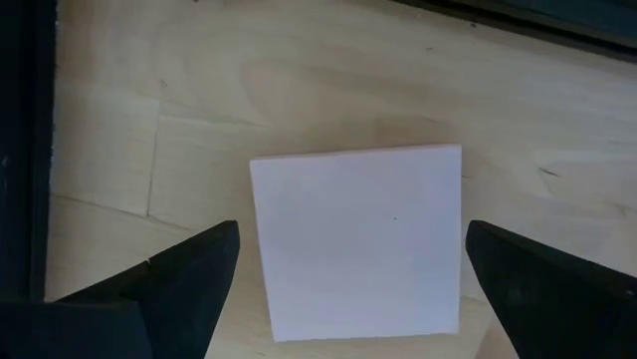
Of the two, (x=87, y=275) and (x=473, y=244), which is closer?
(x=473, y=244)

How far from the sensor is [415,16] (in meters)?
0.106

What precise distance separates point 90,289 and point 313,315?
0.086m

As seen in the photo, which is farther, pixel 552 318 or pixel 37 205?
pixel 37 205

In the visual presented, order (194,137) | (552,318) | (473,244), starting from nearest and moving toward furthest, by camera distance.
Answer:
(552,318) < (473,244) < (194,137)

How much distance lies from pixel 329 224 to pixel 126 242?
0.274 feet

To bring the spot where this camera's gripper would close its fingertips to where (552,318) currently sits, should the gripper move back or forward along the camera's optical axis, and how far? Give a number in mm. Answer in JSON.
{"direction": "back", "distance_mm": 41}

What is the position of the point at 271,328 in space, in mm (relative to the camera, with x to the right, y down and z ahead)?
(-22, 62, 138)

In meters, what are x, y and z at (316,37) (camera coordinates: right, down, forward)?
(-0.002, -0.049, 0.109)

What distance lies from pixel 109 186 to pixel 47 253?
43 millimetres

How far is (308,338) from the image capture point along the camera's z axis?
131 millimetres

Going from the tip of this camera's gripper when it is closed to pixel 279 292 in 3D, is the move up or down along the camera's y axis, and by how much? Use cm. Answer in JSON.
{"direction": "down", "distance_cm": 2.5}

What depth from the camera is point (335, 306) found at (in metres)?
0.128

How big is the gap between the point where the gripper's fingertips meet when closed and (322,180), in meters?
0.024

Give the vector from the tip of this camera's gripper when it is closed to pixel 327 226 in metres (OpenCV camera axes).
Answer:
(-0.008, -0.002, 0.013)

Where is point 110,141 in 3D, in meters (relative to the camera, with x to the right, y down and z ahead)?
(-0.080, -0.016, 0.121)

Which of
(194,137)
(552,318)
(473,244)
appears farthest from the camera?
(194,137)

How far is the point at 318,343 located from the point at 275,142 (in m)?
0.088

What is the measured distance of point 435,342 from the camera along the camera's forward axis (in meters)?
0.136

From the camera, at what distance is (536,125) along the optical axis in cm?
11.3

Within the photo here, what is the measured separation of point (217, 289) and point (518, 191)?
0.358 feet

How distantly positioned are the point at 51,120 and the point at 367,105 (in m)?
0.117

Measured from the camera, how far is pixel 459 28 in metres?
0.106

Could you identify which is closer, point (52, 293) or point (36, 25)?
point (36, 25)

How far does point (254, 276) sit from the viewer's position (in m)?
0.132

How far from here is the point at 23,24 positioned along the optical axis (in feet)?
0.341

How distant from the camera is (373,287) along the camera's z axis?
0.126m
